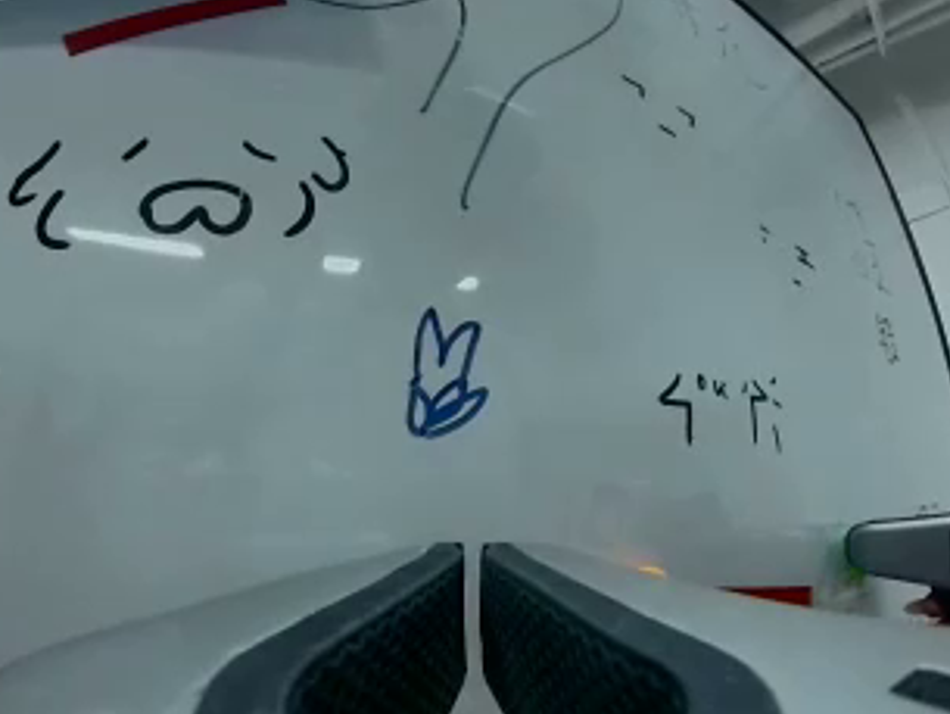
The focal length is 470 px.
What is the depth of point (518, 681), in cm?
8.9
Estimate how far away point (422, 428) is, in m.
0.124
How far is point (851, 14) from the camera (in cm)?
132.3
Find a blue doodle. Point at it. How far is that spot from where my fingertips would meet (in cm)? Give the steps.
Where the fingertips would meet: at (489, 533), depth ≈ 11.0 cm
Blue doodle: at (443, 375), depth ≈ 13.2 cm
Ahead = object depth - fingertip depth = 13.2 - 11.0 = 2.2 cm
Right of the fingertips ≈ -1.2 cm
Down from the fingertips ≈ -3.7 cm
Distance = √(ahead² + right² + down²) = √(2.2² + (-1.2)² + (-3.7)²) = 4.5 cm
